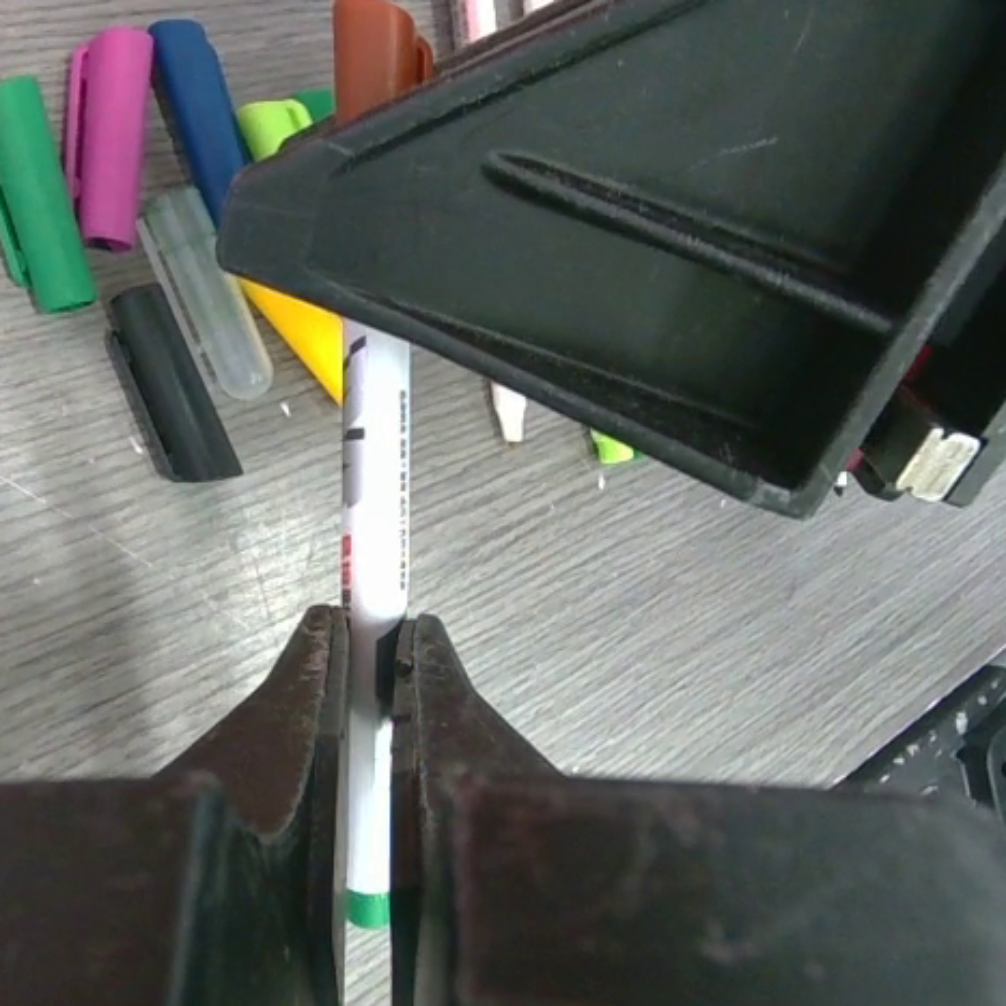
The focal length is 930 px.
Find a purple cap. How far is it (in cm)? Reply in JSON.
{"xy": [110, 65], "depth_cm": 17.7}
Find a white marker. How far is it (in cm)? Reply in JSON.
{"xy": [365, 457], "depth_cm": 13.7}
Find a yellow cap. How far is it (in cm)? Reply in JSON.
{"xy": [309, 332], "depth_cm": 19.9}
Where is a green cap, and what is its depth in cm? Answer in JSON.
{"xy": [3, 128], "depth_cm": 16.7}
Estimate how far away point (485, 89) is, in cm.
10.4
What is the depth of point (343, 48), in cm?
12.5
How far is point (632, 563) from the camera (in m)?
0.26
